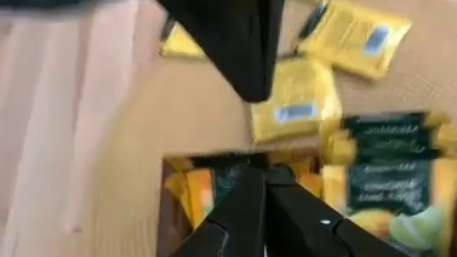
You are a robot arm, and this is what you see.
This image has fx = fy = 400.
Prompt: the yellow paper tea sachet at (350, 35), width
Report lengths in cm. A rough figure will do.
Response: Roughly 7 centimeters

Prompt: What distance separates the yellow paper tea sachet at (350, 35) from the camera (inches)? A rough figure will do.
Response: Roughly 12 inches

